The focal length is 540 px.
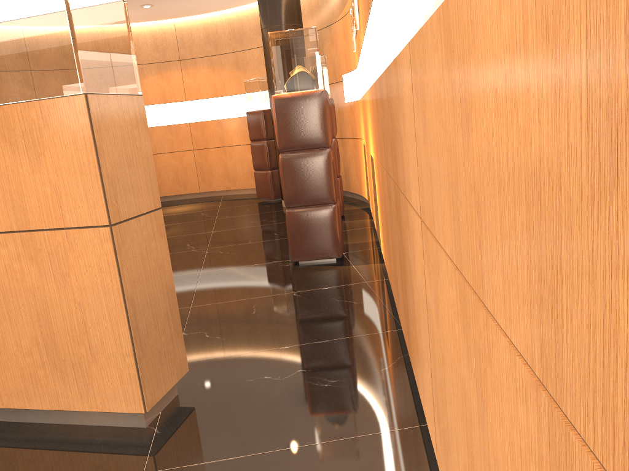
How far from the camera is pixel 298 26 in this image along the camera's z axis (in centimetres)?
779

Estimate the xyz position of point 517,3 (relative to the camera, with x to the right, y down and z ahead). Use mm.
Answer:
(220, -252, 591)

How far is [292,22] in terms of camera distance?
7.71 m

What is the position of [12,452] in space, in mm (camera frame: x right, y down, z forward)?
(-1302, 936, 2349)

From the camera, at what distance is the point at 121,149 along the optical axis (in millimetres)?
2262

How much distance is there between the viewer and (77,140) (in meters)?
2.12

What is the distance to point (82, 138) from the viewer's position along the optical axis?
6.92 ft

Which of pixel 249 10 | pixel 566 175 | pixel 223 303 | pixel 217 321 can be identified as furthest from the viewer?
pixel 249 10

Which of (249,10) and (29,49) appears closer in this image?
(29,49)

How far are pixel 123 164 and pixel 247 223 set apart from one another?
5.00m

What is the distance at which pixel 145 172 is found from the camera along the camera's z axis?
7.98 feet

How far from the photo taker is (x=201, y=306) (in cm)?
404

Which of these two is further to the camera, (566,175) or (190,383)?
(190,383)

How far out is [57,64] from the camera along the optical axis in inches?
81.5

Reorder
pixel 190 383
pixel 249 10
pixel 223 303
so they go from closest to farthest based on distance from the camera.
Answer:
1. pixel 190 383
2. pixel 223 303
3. pixel 249 10

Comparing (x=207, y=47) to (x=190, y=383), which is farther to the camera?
(x=207, y=47)

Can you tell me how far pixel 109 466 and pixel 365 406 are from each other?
1081 mm

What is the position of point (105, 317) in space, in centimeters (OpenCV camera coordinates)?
(-87, 35, 228)

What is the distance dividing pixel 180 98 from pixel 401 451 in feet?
30.7

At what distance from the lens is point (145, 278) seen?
239 cm

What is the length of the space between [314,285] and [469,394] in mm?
3163

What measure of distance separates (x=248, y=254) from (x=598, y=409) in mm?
5101

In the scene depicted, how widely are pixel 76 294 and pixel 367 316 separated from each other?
180 cm
